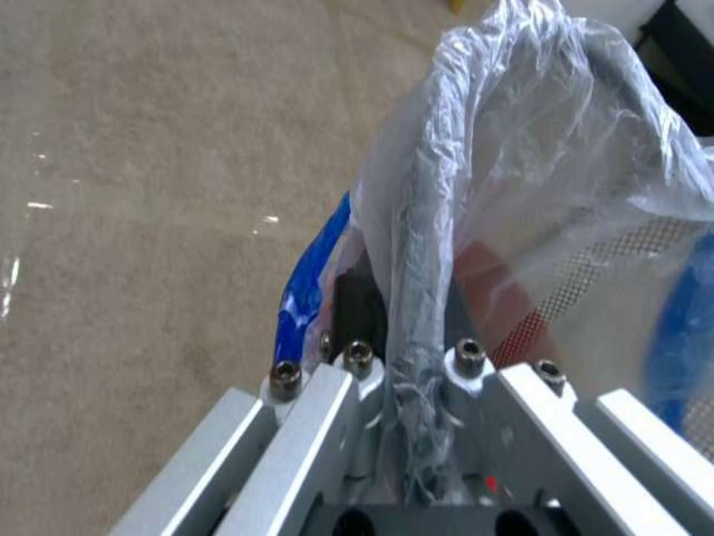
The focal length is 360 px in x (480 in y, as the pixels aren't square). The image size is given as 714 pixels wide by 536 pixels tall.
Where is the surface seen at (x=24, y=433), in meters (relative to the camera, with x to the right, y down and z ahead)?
(-0.336, 0.126, 0.361)

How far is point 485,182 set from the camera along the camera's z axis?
0.150 meters

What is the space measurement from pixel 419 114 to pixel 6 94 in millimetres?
657

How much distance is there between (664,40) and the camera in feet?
7.105

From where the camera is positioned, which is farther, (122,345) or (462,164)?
(122,345)

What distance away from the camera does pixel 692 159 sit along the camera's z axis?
0.477ft

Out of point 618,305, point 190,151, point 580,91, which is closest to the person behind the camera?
point 580,91

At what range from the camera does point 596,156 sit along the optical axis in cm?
14.8

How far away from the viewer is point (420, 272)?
0.097 metres

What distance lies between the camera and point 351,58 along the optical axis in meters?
0.925

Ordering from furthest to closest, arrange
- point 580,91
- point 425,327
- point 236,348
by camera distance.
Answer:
point 236,348 > point 580,91 > point 425,327

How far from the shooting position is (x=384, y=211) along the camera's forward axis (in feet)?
0.386

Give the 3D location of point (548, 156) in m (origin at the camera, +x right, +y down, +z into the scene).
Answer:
(0.077, -0.034, 0.147)

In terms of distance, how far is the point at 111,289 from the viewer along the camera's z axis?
0.453 meters

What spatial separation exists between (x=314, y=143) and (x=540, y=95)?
63.1 centimetres

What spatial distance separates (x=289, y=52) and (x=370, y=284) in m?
0.812

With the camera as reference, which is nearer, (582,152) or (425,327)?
(425,327)

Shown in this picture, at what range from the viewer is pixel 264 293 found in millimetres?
540

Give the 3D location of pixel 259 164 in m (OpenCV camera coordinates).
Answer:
(-0.174, -0.137, 0.643)

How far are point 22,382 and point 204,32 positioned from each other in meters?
0.567

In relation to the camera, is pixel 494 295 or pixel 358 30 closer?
pixel 494 295

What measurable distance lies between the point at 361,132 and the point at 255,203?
31.0 cm

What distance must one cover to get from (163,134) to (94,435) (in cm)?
35.8
